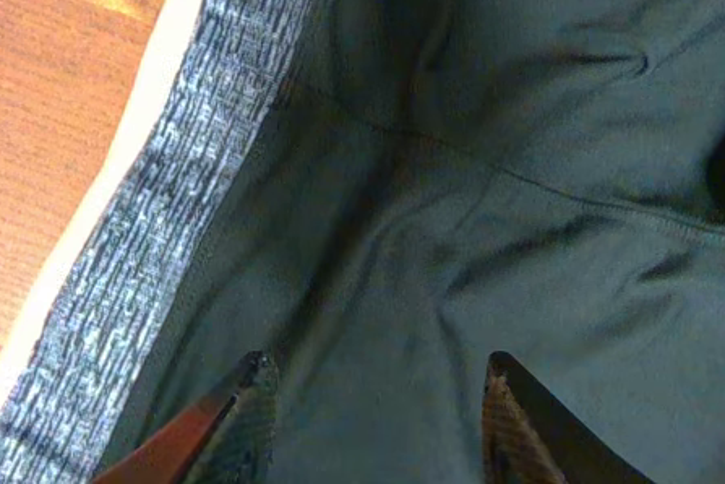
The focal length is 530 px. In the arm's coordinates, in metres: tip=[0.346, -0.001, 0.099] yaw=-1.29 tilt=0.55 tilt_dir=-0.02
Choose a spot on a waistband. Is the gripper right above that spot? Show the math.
Waistband: at (175, 176)
Spot straight below the gripper: (318, 297)
Offset right in the picture ≈ -0.054 m
Offset up in the picture ≈ 0.045 m
Picture right, in the arm's axes = (cos(yaw), sin(yaw)) = (cos(-1.29), sin(-1.29)) = (0.277, -0.961)
Picture up, in the arm's axes = (-sin(yaw), cos(yaw)) = (0.961, 0.277)
Move = offset right * picture right + offset up * picture up = -0.054 * (0.277, -0.961) + 0.045 * (0.961, 0.277) = (0.028, 0.064) m
Target = tip + move = (0.346, -0.001) + (0.028, 0.064) = (0.374, 0.063) m
Distance to move = sqrt(0.028^2 + 0.064^2) = 0.070 m
Lined up (within 0.02 m)? 0.070 >= 0.02, so no
